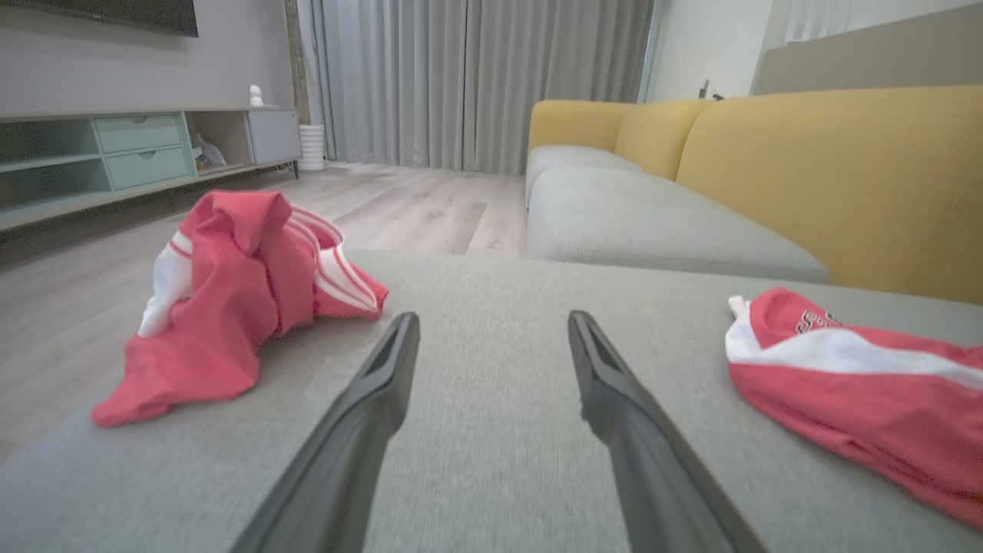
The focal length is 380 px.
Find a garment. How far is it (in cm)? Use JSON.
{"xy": [254, 271], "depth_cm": 23.5}
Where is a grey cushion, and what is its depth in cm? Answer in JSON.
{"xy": [612, 217], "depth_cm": 81.8}
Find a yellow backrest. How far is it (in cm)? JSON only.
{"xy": [848, 166], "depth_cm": 74.7}
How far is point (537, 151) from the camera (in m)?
2.435
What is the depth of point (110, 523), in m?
0.177
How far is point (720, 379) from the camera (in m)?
0.279
